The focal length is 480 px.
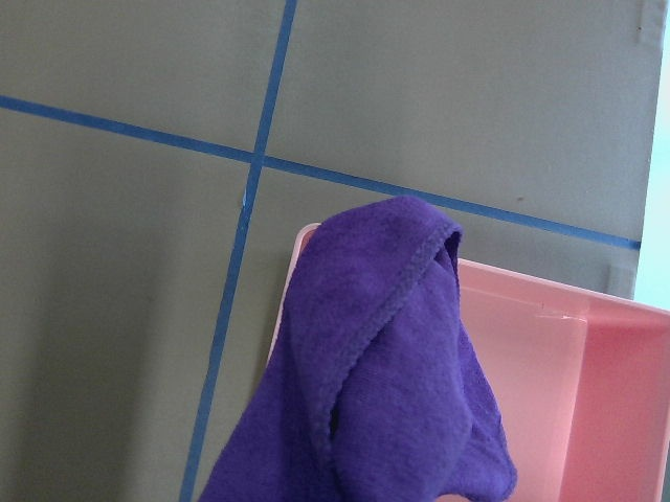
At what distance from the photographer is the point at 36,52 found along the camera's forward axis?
1.359 feet

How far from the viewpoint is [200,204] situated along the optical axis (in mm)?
432

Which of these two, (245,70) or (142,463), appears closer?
(142,463)

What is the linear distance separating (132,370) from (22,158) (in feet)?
0.666

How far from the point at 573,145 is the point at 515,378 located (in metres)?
0.248

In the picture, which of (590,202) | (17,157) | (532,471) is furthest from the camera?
(590,202)

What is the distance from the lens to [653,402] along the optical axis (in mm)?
415

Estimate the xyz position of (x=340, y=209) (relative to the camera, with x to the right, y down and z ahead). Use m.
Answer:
(0.005, -0.037, 0.456)

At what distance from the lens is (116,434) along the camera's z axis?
0.409 meters

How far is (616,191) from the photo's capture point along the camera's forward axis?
0.512 meters

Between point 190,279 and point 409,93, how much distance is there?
0.903 ft

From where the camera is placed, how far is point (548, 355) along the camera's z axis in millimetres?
476

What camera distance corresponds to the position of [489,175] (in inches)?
19.15

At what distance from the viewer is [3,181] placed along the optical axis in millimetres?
404

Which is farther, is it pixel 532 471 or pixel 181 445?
pixel 532 471

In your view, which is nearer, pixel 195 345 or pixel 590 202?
pixel 195 345

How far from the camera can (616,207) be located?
0.511 meters

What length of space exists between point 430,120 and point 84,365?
38.7cm

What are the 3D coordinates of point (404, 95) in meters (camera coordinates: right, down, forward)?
(0.068, -0.151, 0.475)

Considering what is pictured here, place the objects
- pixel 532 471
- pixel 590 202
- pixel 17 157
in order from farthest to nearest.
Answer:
pixel 590 202 > pixel 532 471 > pixel 17 157

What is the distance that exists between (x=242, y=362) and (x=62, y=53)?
1.025 ft

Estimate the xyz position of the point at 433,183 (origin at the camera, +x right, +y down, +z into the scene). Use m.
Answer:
(0.097, -0.065, 0.475)

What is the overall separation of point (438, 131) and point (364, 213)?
0.302m
